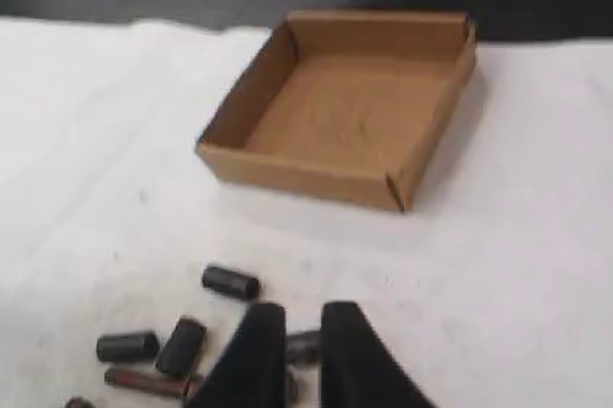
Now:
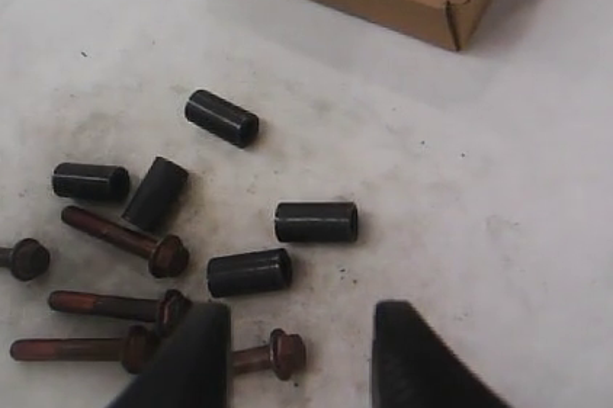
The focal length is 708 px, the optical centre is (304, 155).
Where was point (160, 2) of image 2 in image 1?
[176, 210]
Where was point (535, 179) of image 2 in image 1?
[470, 292]
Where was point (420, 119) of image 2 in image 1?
[381, 264]
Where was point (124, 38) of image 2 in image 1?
[149, 239]
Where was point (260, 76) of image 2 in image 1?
[258, 250]
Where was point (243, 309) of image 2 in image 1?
out of view
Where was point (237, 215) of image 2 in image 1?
hidden
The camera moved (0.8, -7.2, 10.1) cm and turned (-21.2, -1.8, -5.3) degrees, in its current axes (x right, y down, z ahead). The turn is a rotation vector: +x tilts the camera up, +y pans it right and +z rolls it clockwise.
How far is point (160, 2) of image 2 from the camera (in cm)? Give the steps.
Match in image 1: (176, 210)
Lens distortion: small
Without the rotation = (176, 210) rotated by (21.2, 1.8, 5.3) degrees = (202, -69)
Parallax in y = -69 - 2 = -71 px
Pixels from centre = -69 - 155 = -224 px
Depth = (focal length * move down - pixels from centre * move ahead) / parallax = (708 * (-7.2) - (-224) * 10.1) / (-71) = (-5097.6 - (-2262.4)) / (-71) = -2835.2 / (-71) = 39.9 cm
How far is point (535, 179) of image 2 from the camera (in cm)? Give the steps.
Match in image 1: (470, 292)
Lens distortion: small
Without the rotation = (470, 292) rotated by (21.2, 1.8, 5.3) degrees = (492, 43)
Parallax in y = 43 - 179 = -136 px
Pixels from centre = 43 - 155 = -112 px
Depth = (focal length * move down - pixels from centre * move ahead) / parallax = (708 * (-7.2) - (-112) * 10.1) / (-136) = (-5097.6 - (-1131.2)) / (-136) = -3966.4 / (-136) = 29.2 cm
